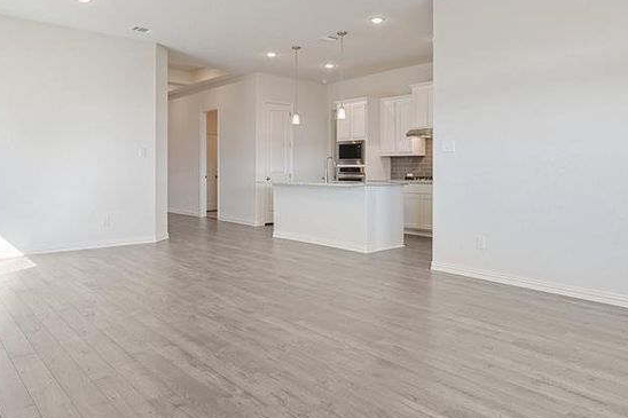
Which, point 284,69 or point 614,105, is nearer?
point 614,105

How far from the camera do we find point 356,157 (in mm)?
8982

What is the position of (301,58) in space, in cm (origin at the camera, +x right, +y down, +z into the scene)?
(-19, -258, 774)

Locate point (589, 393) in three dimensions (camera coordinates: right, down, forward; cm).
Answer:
(135, 89, 226)

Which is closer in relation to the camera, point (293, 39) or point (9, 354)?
point (9, 354)

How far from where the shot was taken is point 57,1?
5074 mm

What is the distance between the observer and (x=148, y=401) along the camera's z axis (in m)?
2.29

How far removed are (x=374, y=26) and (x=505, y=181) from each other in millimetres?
2875

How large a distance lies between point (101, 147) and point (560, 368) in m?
6.03

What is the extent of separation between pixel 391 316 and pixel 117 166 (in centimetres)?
479

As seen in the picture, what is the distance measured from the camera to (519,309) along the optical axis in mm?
3569

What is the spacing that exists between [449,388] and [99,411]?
5.38 feet

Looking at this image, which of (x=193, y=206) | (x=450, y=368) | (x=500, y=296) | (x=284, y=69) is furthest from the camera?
(x=193, y=206)

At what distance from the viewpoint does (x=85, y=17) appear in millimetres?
5614

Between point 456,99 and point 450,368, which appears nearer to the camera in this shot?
point 450,368

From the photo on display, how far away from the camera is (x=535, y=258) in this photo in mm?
4136

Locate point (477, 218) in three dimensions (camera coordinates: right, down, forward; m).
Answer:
(1.63, 0.08, 4.54)

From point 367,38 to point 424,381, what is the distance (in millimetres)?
5245

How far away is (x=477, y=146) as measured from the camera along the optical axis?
449 cm

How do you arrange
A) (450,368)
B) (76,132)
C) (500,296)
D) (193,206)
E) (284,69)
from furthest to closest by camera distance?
(193,206)
(284,69)
(76,132)
(500,296)
(450,368)

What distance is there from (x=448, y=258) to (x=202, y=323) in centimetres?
264

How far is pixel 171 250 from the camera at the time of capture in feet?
20.6

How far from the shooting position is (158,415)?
2166 millimetres
